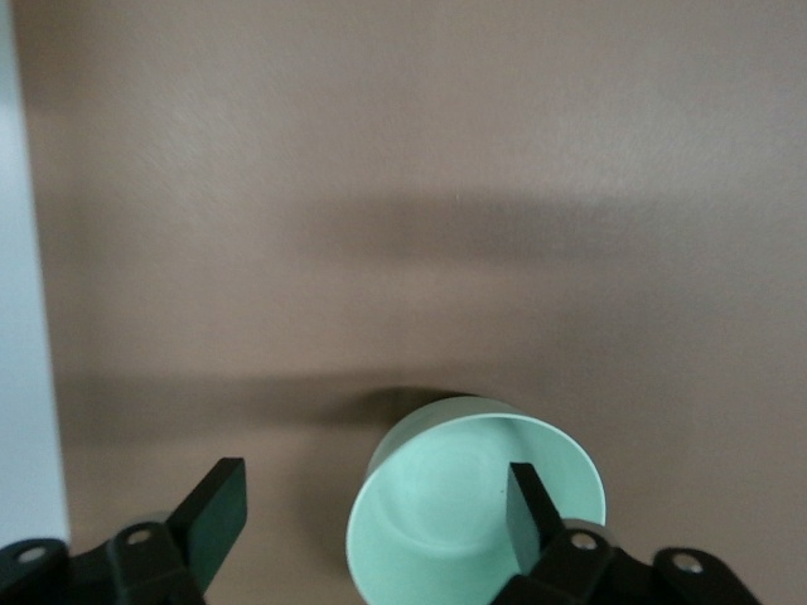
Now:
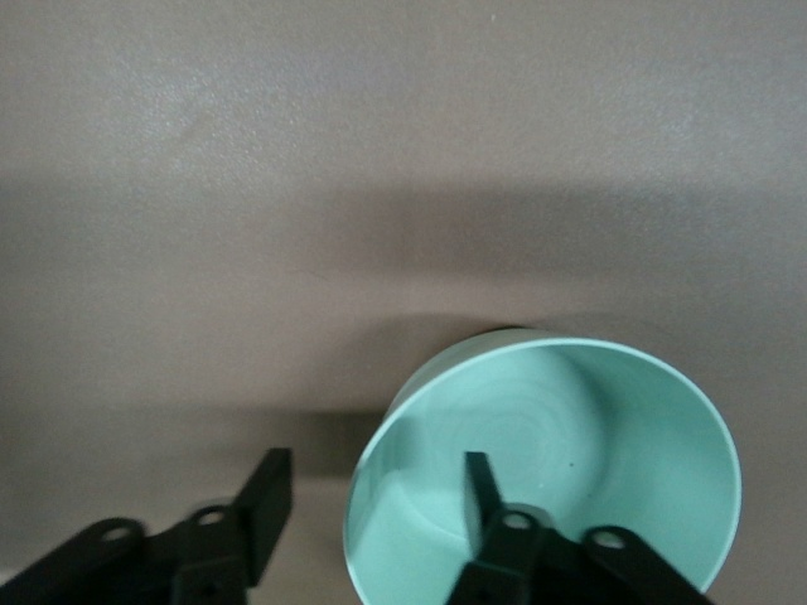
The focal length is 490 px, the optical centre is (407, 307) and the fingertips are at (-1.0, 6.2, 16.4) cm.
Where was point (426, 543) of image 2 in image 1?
[400, 548]
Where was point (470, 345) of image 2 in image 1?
[439, 410]
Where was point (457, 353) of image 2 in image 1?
[428, 416]
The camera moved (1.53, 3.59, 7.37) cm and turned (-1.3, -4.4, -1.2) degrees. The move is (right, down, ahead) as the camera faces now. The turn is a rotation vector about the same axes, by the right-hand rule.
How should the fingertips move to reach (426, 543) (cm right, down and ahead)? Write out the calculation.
In image 1: (400, 548)
Lens distortion: small
Without the rotation = (400, 548) rotated by (1.3, 4.4, 1.2) degrees = (433, 535)
Parallax in y = 535 - 543 = -8 px, too small to triangulate
Depth ≈ 18.6 cm
Right of the camera = (x - centre x) · depth / focal length = (426 - 407) · 18.6 / 490 = 0.7 cm
Down from the camera = (y - centre y) · depth / focal length = (543 - 307) · 18.6 / 490 = 9.0 cm
From the fingertips = (right, down, depth) - fingertips = (0.7, 9.0, 18.6) - (-1.0, 6.2, 16.4) = (1.7, 2.8, 2.2) cm
If I closed now, would that point be between the fingertips? no
